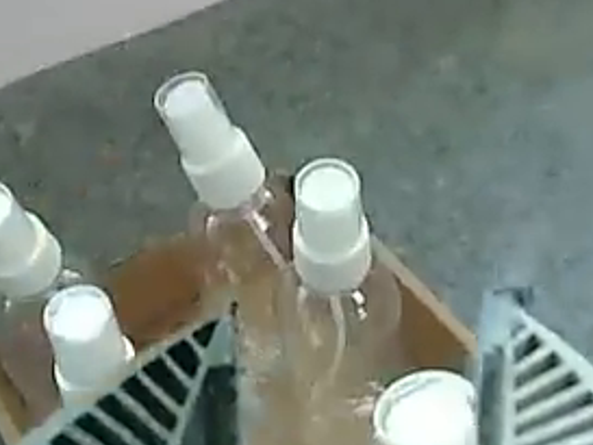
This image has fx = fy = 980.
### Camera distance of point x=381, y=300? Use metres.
About 0.315 metres from the camera.

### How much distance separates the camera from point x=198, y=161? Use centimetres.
30.3 centimetres from the camera.

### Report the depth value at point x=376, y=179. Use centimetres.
Roughly 46.0 centimetres.

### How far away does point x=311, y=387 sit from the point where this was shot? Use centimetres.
I'd say 38.5 centimetres.

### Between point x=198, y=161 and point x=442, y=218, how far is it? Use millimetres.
roughly 169 millimetres

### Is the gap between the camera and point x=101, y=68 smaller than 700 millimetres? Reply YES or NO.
YES

